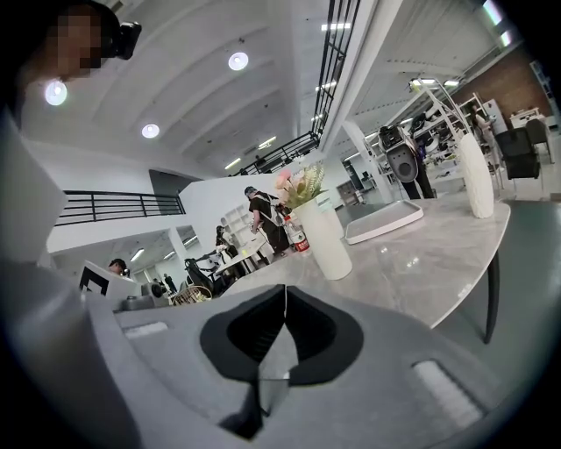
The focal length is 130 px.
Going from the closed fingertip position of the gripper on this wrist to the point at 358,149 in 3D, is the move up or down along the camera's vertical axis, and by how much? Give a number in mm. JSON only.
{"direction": "up", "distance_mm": 1831}

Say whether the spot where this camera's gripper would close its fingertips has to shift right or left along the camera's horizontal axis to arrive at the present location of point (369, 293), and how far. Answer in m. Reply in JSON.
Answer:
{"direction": "right", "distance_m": 0.185}

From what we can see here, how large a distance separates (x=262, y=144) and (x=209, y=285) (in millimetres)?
8238

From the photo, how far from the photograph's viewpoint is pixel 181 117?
11.506 feet

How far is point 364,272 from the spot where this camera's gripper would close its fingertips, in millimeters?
305

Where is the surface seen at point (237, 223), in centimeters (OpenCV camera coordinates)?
(-144.5, 4.9, 396.6)

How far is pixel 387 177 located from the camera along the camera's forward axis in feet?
8.43

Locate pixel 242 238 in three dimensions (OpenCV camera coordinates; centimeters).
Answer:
(-133.2, 54.6, 403.8)

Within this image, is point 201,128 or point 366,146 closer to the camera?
point 366,146

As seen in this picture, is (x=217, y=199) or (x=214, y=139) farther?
(x=214, y=139)

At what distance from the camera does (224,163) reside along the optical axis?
25.622ft

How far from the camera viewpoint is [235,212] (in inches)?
155.14

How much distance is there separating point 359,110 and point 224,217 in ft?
17.00

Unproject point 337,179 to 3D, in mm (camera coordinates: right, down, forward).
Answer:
(2568, -2046, 6020)

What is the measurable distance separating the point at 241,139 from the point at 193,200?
15.291ft

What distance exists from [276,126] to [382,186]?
7.00 meters

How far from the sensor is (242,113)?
4.98m

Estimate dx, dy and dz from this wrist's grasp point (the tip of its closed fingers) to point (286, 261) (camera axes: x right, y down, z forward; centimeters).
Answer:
(1.5, 17.7, 63.4)

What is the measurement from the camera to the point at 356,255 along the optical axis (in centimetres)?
40.7

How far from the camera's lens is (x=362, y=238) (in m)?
0.46

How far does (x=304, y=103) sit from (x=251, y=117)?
2.78m

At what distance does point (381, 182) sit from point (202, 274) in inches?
168.51

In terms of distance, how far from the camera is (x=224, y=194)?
155.37 inches

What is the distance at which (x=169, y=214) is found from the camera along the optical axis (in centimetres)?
384.2

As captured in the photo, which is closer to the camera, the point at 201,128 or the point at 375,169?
the point at 375,169

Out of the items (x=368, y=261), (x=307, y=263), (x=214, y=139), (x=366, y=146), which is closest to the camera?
(x=368, y=261)

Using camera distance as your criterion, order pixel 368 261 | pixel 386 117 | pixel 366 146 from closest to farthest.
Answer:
pixel 368 261, pixel 366 146, pixel 386 117
